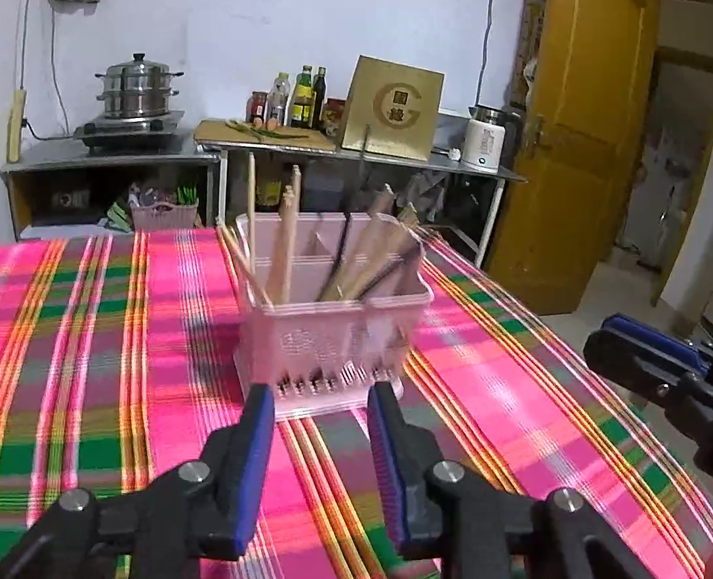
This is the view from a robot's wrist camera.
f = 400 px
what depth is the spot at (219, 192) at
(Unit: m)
Approx. 1.174 m

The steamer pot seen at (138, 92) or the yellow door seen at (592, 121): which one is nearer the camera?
The steamer pot

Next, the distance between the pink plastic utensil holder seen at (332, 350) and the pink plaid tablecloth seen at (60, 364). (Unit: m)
Approx. 0.262 m

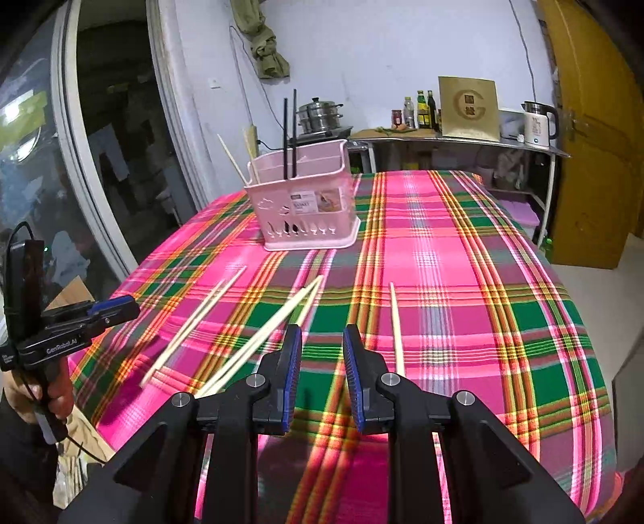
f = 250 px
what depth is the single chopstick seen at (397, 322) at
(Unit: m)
Approx. 0.223 m

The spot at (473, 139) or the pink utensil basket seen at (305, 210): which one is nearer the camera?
The pink utensil basket seen at (305, 210)

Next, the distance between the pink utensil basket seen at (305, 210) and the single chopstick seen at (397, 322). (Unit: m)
Approx. 0.195 m

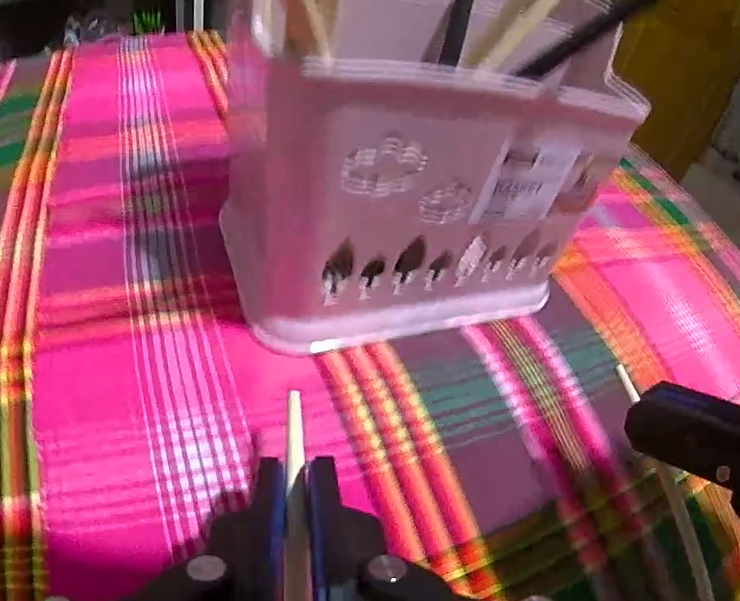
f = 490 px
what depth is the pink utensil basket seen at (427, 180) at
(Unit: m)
Approx. 0.147 m

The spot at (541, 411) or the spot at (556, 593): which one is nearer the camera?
The spot at (556, 593)

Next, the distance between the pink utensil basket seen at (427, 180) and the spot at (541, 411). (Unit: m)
Approx. 0.104 m

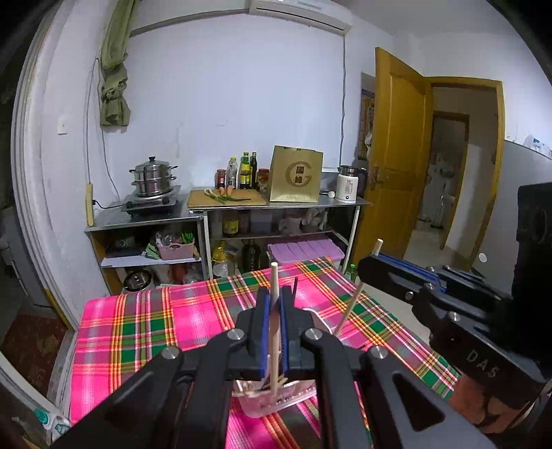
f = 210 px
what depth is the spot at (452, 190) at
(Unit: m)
Approx. 2.875 m

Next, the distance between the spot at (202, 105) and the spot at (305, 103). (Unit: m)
Approx. 0.763 m

